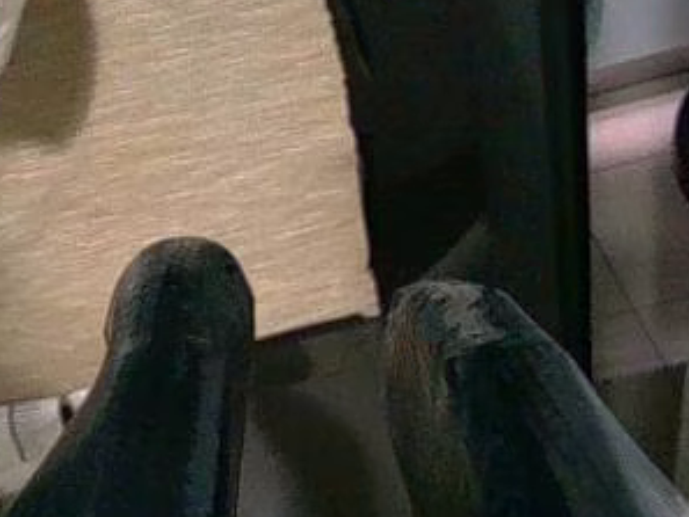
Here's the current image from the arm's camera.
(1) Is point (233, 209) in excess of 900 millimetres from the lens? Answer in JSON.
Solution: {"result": false}
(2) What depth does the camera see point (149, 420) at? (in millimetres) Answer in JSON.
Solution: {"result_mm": 67}
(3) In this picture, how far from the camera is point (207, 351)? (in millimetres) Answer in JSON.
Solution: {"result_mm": 78}
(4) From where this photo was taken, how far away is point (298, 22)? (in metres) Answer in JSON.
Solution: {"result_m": 0.402}
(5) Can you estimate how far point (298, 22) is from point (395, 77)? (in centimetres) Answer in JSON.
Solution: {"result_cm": 5.7}
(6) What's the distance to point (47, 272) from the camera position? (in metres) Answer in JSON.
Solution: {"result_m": 0.465}
